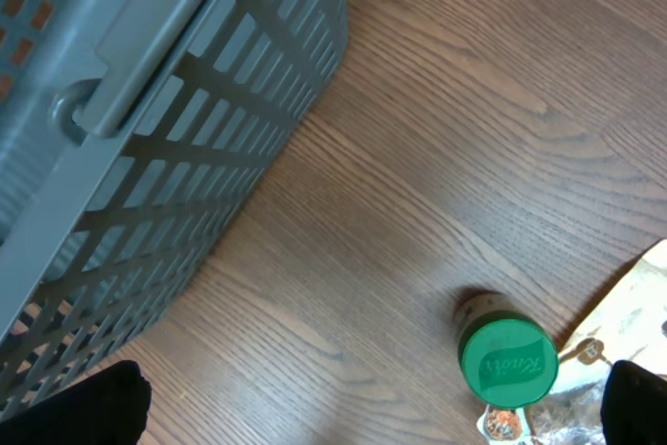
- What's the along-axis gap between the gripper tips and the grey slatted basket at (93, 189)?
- 6.4 cm
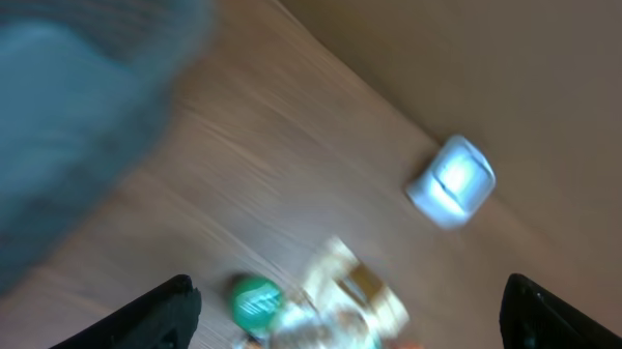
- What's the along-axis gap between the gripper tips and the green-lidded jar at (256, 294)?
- 24.1 cm
